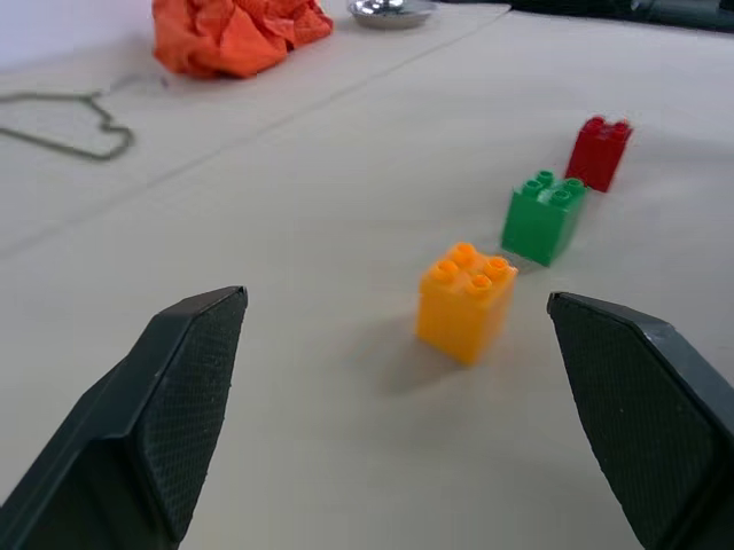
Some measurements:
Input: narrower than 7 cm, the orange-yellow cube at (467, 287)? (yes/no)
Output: Yes.
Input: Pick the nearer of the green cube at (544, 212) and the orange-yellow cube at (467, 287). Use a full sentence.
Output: The green cube at (544, 212) and the orange-yellow cube at (467, 287) differ in depth, and the closer of them is the orange-yellow cube.
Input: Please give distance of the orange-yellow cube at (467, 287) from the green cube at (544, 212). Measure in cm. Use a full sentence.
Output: From the orange-yellow cube at (467, 287) to the green cube at (544, 212) it is 8.7 cm.
